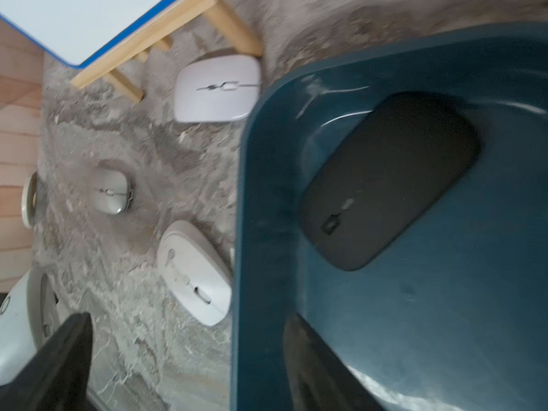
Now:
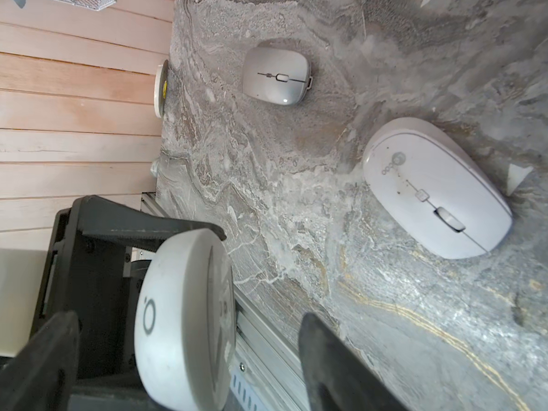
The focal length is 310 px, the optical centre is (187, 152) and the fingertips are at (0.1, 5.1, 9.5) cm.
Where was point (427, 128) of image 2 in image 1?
[187, 228]
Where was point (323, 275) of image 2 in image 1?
[155, 363]
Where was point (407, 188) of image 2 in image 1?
[178, 275]
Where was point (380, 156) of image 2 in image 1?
[163, 253]
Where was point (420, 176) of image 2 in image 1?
[183, 265]
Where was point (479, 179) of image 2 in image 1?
[211, 262]
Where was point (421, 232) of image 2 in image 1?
[193, 309]
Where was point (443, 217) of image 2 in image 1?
[199, 294]
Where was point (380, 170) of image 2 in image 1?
[164, 263]
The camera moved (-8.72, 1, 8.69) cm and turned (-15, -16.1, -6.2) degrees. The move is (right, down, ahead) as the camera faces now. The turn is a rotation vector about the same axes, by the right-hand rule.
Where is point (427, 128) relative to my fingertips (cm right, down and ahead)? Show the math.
Same point in image 1: (187, 228)
Lens distortion: small
With the camera's turn undone = (187, 228) rotated by (15, 16.1, 6.2) degrees = (271, 151)
Shift in x = 271 - 427 = -156 px
Pixels from centre = 271 - 187 = 84 px
Depth = (focal length * move right - pixels from centre * move ahead) / shift = (310 * (-8.72) - 84 * 8.69) / (-156) = (-2703.2 - 729.96) / (-156) = -3433.16 / (-156) = 22.0 cm
Right of the camera: about 17.2 cm
Down from the camera: about -1.6 cm
From the fingertips = (right, down, depth) - fingertips = (17.2, -1.6, 22.0) - (0.1, 5.1, 9.5) = (17.1, -6.7, 12.5) cm
Between the fingers? no
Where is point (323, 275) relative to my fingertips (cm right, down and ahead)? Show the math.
Same point in image 1: (155, 363)
Lens distortion: small
With the camera's turn undone = (155, 363) rotated by (15, 16.1, 6.2) degrees = (226, 261)
Shift in x = 226 - 323 = -97 px
Pixels from centre = 226 - 187 = 39 px
Depth = (focal length * move right - pixels from centre * move ahead) / shift = (310 * (-8.72) - 39 * 8.69) / (-97) = (-2703.2 - 338.91) / (-97) = -3042.11 / (-97) = 31.4 cm
Right of the camera: about 13.8 cm
Down from the camera: about 11.6 cm
From the fingertips = (right, down, depth) - fingertips = (13.8, 11.6, 31.4) - (0.1, 5.1, 9.5) = (13.7, 6.5, 21.9) cm
Between the fingers? no
